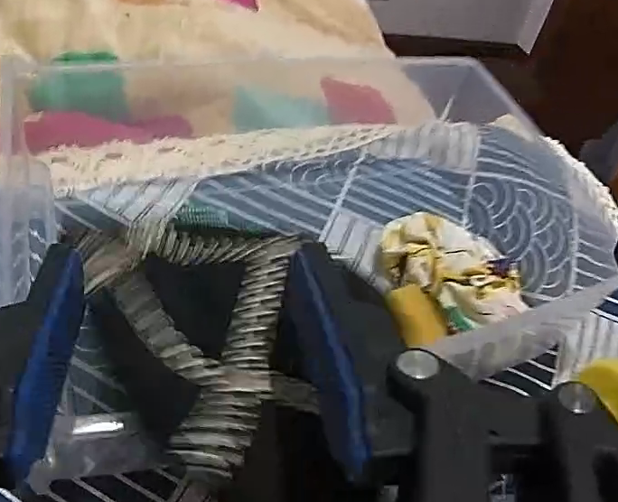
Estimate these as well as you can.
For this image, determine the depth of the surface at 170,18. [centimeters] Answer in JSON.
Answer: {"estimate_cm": 55.5}
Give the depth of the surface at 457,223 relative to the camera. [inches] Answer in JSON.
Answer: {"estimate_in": 12.8}
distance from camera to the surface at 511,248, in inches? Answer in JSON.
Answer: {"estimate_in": 12.5}
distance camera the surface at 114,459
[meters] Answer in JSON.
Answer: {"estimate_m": 0.173}
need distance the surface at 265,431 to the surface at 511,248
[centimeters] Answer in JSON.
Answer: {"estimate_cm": 23.7}
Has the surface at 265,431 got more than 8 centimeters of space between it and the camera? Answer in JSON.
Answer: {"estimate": true}
